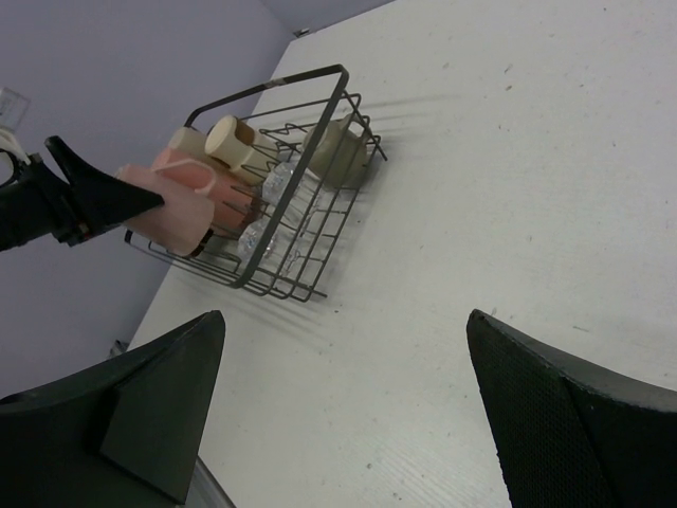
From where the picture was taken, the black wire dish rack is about 502 mm away.
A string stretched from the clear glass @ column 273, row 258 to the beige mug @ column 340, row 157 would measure 133 mm.
